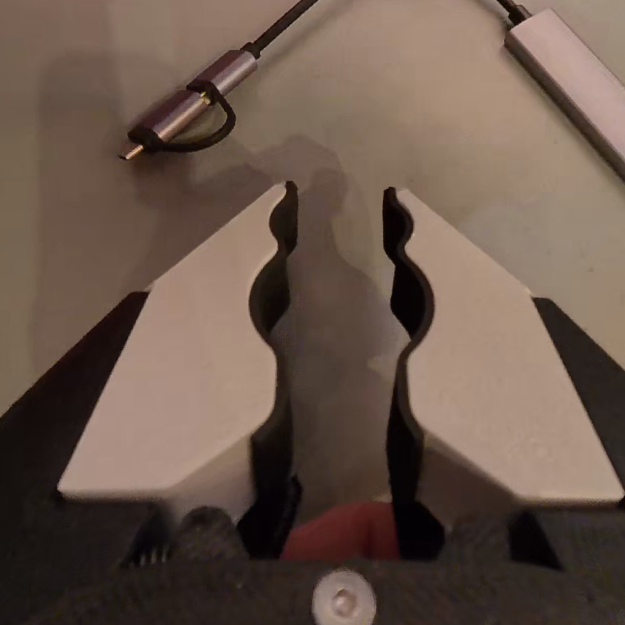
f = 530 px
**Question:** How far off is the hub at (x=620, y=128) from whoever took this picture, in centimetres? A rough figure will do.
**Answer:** 18 cm.

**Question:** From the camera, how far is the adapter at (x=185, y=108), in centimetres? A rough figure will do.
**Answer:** 17 cm.

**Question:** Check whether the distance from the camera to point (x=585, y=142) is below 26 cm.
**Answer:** Yes.

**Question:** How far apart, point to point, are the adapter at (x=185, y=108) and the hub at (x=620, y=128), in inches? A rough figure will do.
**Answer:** 6 in.

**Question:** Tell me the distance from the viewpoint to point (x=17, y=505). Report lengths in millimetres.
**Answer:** 67 mm.

